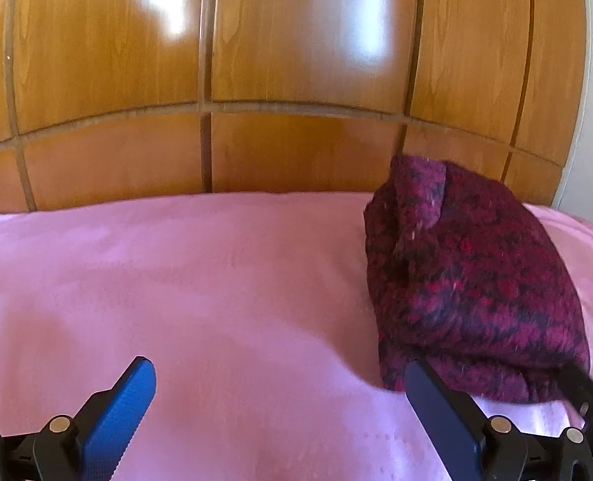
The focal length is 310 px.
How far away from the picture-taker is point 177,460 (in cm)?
15.8

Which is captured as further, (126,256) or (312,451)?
(126,256)

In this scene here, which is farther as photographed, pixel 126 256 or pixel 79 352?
pixel 126 256

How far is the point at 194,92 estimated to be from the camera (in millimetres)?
466

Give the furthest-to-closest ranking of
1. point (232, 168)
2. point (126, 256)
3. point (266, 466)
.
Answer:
point (232, 168), point (126, 256), point (266, 466)

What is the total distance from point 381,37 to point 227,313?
54.5cm

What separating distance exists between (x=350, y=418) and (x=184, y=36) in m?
0.553

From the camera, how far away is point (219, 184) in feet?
1.938

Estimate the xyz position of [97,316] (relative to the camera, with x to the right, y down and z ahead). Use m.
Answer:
(-0.194, 0.070, 0.247)

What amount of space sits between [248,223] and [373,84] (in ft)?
1.265

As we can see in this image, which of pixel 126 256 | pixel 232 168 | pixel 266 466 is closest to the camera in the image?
pixel 266 466

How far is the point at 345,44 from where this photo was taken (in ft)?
1.548

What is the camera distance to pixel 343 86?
0.526m

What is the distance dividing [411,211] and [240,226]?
0.217 meters

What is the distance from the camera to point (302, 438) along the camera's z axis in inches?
7.17

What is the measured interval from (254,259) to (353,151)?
0.392 metres

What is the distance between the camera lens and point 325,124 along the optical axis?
22.52 inches

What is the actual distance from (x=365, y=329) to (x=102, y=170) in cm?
53.5

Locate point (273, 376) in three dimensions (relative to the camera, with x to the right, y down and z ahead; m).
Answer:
(-0.017, 0.105, 0.221)

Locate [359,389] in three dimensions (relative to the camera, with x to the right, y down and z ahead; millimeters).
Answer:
(51, 115, 217)

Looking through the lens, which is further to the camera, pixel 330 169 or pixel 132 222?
pixel 330 169

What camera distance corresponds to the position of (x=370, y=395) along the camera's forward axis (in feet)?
0.699

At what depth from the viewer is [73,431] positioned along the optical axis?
5.3 cm
